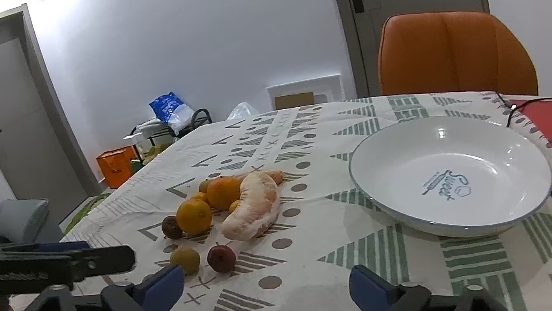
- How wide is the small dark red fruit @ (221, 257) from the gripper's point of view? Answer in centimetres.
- approximately 2.5 centimetres
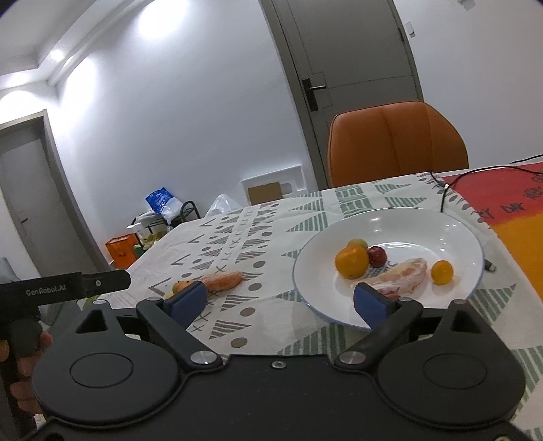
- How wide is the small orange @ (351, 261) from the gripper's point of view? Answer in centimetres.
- approximately 3.7 centimetres
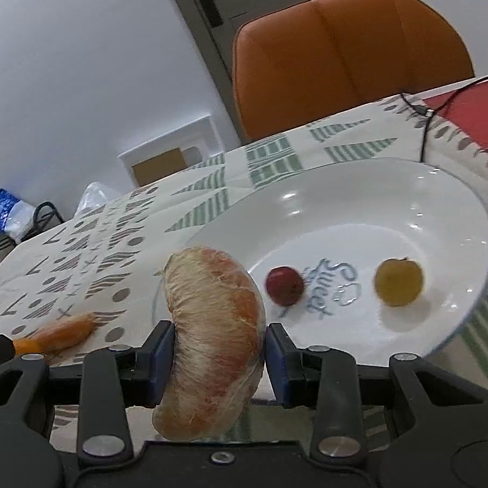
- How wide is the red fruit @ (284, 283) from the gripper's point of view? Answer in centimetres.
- approximately 2.4 centimetres
